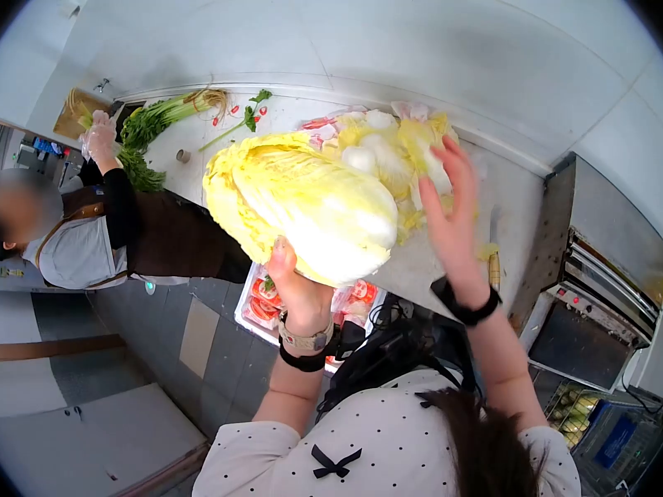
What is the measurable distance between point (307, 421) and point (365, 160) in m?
0.480

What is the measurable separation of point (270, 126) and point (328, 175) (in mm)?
641

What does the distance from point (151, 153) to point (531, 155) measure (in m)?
1.333

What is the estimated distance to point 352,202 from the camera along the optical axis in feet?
0.556

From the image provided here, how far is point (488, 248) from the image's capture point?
1.626 feet

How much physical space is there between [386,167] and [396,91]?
0.683 feet

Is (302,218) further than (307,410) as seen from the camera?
No

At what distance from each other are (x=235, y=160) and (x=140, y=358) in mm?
2827

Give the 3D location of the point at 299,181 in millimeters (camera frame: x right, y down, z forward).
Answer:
(-20, -43, 157)

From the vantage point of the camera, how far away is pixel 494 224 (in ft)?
1.680

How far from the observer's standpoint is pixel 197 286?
1.727 m

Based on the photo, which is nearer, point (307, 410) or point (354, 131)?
point (307, 410)

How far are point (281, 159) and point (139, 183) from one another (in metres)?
0.865

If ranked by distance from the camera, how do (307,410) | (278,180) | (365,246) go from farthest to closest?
(307,410), (365,246), (278,180)

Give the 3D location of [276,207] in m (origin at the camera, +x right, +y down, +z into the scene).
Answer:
(-0.035, -0.027, 0.160)

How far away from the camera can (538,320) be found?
1.231 feet

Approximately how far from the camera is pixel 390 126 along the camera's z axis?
552mm

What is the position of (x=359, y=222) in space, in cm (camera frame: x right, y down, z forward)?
(1.9, -1.7, 17.3)

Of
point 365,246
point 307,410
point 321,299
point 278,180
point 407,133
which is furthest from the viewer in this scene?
point 407,133

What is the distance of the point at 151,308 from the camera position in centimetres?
187.4

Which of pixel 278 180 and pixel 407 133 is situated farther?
pixel 407 133

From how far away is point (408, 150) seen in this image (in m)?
0.511

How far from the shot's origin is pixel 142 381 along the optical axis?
182.5cm
